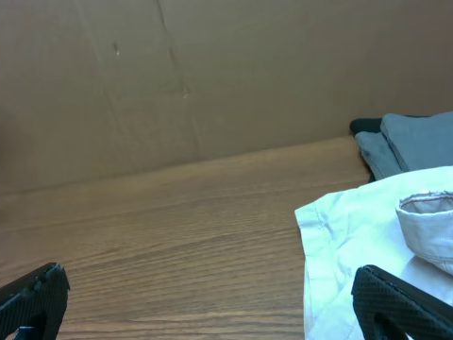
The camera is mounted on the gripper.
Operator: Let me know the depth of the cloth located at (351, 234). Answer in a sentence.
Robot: As far as I can tell, the cloth located at (351, 234) is 32.5 cm from the camera.
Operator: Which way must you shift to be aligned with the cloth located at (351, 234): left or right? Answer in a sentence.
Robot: Relative to the end effector, the cloth located at (351, 234) falls on the right.
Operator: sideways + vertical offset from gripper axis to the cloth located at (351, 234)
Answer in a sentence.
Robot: To line the gripper up with the cloth located at (351, 234) in its own frame, it should move 15.0 cm right and 12.8 cm down.
